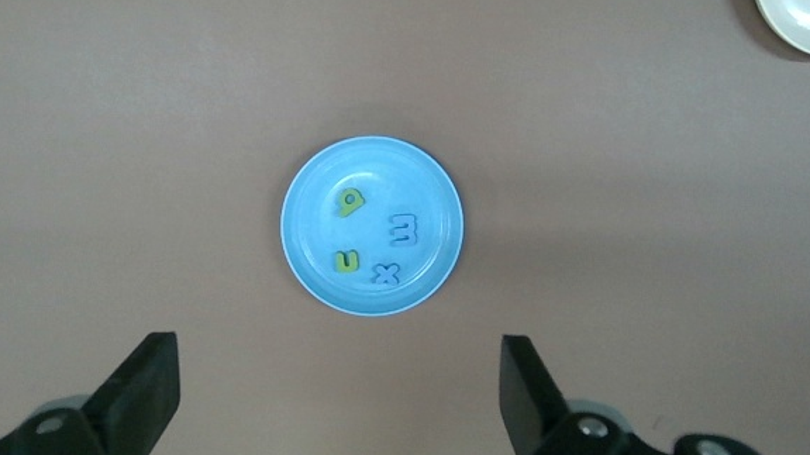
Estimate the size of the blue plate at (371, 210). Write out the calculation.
Physical size ≈ 19.9 cm
Edge pixels: (281, 226), (462, 226)
Apparent size = 462 − 281 = 181 px
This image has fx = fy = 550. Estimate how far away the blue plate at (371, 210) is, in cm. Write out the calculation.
Depth = focal length × physical size ÷ apparent size = 550 × 19.9 ÷ 181 = 60.5 cm
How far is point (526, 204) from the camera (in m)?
0.624
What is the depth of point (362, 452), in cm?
63.8
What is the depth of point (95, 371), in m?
0.629
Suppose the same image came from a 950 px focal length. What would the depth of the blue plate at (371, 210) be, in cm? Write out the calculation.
Depth = focal length × physical size ÷ apparent size = 950 × 19.9 ÷ 181 = 104.4 cm
